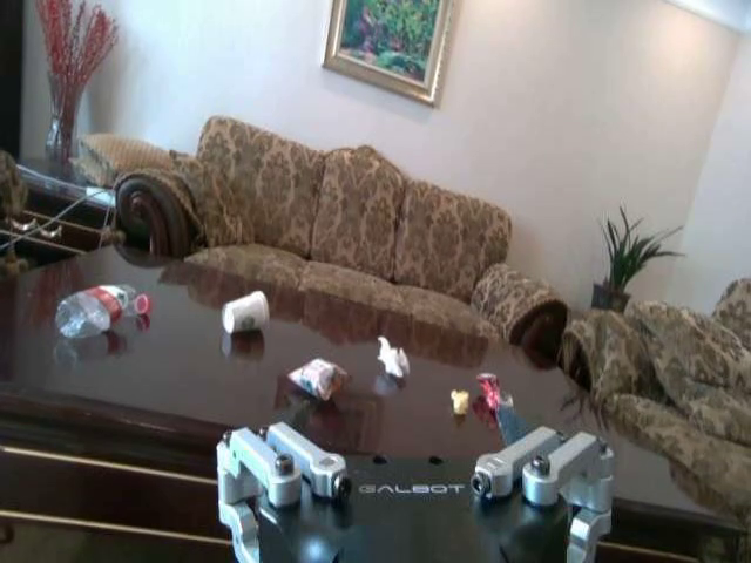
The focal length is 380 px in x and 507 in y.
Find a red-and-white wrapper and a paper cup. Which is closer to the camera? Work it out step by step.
Red-and-white wrapper: at (322, 378), depth ≈ 78.1 cm
Paper cup: at (247, 313), depth ≈ 96.1 cm
Compare the depths: 78.1 < 96.1
Closer: red-and-white wrapper
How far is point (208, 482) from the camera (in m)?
0.689
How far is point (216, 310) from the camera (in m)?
1.081
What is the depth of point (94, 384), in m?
0.650
